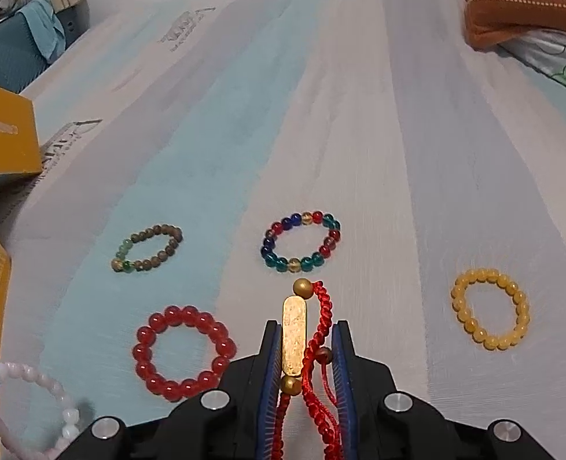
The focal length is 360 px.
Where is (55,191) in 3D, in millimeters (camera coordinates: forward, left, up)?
(395, 296, 52)

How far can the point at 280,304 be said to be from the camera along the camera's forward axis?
0.823 ft

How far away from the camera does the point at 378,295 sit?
246mm

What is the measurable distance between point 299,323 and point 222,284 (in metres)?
0.156

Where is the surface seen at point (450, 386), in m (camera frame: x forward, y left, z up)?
(0.192, -0.105, -0.099)

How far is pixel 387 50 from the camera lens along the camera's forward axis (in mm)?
603

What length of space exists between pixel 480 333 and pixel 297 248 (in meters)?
0.154

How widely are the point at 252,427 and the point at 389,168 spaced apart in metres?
0.319

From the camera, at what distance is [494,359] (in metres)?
0.198

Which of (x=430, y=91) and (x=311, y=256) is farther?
(x=430, y=91)

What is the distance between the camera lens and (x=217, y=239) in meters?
0.301

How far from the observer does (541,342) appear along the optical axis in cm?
19.9

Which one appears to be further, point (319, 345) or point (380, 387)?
point (319, 345)

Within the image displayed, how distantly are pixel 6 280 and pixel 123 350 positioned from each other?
194mm

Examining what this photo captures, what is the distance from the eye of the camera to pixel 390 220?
0.970 ft

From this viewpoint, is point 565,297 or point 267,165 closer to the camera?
point 565,297

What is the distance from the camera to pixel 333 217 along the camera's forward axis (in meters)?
0.304

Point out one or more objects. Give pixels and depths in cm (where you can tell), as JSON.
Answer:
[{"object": "brown wooden bead bracelet", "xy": [149, 248]}, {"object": "yellow bead bracelet", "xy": [490, 308]}, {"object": "red bead bracelet", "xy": [183, 353]}, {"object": "gold bar", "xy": [293, 341], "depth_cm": 11.7}, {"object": "multicolour glass bead bracelet", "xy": [301, 240]}]
